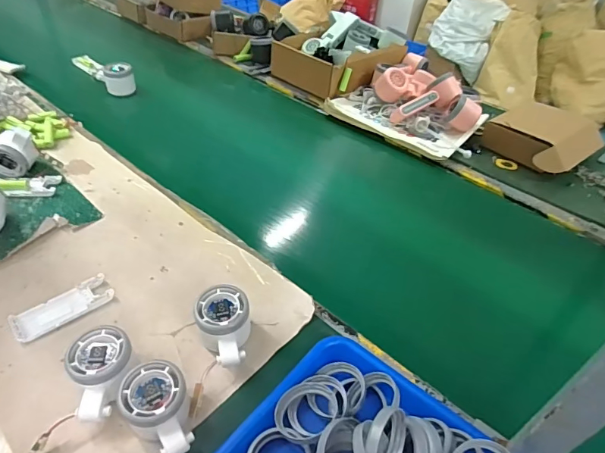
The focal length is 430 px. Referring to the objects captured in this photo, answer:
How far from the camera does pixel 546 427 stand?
347 mm

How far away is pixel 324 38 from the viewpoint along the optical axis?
1.02 m

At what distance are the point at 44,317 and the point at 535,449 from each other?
50.0 centimetres

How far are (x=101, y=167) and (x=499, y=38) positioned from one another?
1997 millimetres

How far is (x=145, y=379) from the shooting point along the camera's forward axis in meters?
0.39

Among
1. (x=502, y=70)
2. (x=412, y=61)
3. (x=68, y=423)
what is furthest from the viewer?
(x=502, y=70)

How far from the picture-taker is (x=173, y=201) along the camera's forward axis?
0.64 meters

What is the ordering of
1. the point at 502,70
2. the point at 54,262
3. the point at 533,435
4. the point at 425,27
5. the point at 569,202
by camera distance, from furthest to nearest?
the point at 425,27 > the point at 502,70 > the point at 569,202 > the point at 54,262 > the point at 533,435

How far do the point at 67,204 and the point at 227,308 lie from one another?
32.4 cm

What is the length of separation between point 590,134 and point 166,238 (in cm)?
73.6

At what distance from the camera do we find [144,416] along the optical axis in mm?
368

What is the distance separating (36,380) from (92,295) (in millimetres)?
103

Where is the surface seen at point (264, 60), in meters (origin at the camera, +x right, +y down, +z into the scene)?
(-0.089, -0.395, 1.029)

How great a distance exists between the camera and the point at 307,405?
42.6cm

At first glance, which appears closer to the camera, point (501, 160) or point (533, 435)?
point (533, 435)

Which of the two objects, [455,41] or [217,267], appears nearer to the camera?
[217,267]

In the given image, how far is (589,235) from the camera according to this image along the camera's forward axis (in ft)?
2.12

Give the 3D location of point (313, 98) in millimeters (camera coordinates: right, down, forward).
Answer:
(23, -271, 915)

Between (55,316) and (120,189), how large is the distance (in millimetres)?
232

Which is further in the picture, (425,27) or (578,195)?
(425,27)

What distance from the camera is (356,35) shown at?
1.02 metres

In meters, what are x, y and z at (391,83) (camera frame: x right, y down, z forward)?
(0.174, -0.279, 0.844)

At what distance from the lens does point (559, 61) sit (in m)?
2.15
